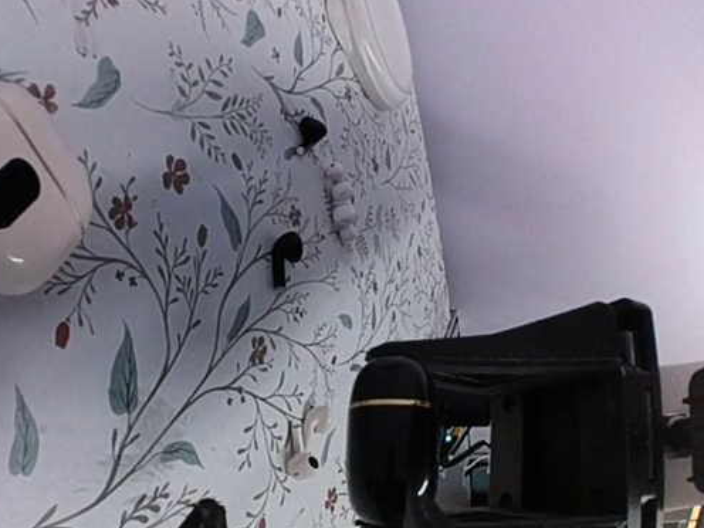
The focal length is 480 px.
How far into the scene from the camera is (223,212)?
0.216 meters

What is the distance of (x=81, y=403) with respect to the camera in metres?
0.132

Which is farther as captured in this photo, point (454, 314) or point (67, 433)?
point (454, 314)

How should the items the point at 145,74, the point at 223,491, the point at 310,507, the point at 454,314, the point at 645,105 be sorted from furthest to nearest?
the point at 454,314, the point at 645,105, the point at 310,507, the point at 223,491, the point at 145,74

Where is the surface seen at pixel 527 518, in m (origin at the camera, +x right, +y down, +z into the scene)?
(0.051, 0.072, 0.119)

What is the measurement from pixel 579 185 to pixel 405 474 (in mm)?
669

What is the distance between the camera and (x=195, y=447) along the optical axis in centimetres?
18.0

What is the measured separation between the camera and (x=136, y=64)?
0.547 feet

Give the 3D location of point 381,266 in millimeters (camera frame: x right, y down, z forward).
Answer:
(26, 2, 430)

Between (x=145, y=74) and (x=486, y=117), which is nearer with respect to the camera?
(x=145, y=74)

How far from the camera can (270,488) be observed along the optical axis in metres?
0.228

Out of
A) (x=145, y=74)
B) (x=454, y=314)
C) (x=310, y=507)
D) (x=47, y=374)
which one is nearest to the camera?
(x=47, y=374)

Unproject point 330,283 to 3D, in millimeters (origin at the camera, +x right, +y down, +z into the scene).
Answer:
(-15, 13, 322)

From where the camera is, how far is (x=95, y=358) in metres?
0.140

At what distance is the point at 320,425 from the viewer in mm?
284

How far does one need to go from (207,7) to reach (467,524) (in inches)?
9.62

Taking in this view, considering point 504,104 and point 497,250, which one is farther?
point 497,250

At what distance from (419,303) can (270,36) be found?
0.356 meters

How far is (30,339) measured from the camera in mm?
117

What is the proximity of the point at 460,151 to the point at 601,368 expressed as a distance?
611 mm

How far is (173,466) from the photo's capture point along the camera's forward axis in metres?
0.167

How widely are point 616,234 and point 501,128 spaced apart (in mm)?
237

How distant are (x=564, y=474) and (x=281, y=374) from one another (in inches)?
6.05
